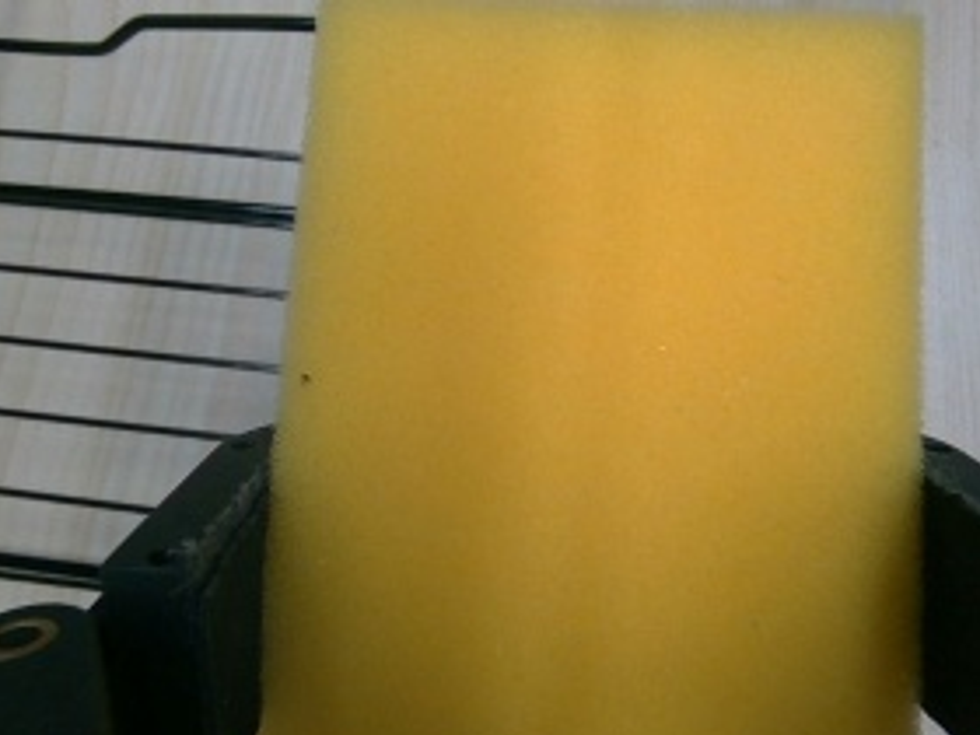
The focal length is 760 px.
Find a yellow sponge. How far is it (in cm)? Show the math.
Location: (596, 533)
Edge pixels: (281, 418), (918, 430)
Size in the image = √((918 - 281)² + (430 - 418)²) = 637 px
True size ≈ 6.7 cm
Depth = focal length · true size / size in the image = 760 · 6.7 / 637 = 8.0 cm
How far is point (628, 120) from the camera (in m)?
0.077
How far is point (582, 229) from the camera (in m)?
0.077
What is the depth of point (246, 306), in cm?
21.1
